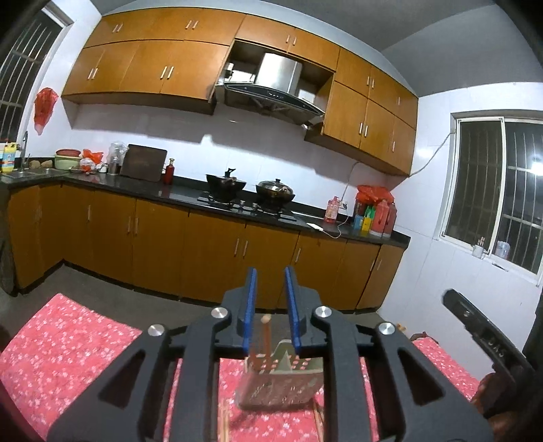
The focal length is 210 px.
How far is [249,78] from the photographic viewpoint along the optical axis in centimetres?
160.9

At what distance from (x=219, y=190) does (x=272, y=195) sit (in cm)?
39.2

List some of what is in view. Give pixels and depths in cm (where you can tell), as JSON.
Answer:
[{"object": "red floral tablecloth", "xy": [85, 343]}, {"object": "wooden chopstick", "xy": [265, 335]}, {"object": "perforated metal utensil holder", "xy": [278, 384], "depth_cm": 23.4}]

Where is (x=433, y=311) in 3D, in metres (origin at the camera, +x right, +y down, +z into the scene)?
(1.373, 0.760, 1.240)

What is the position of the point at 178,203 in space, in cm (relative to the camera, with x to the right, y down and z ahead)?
(-58.2, -11.8, 121.7)

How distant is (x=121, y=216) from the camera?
3.733ft

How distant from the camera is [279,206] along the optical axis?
1.633 meters

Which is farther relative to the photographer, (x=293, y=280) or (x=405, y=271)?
(x=405, y=271)

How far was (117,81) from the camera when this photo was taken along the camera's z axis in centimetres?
105.1

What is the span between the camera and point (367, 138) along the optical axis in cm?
161.0

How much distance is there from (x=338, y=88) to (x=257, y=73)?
69.3cm

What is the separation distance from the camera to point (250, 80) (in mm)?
1602

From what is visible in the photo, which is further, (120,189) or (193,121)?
(193,121)

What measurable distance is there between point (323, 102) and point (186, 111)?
1.216 meters

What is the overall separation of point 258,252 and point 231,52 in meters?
1.664

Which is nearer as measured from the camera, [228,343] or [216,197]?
[228,343]

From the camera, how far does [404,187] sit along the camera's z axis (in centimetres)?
187.2

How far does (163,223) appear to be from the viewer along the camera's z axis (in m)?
1.219
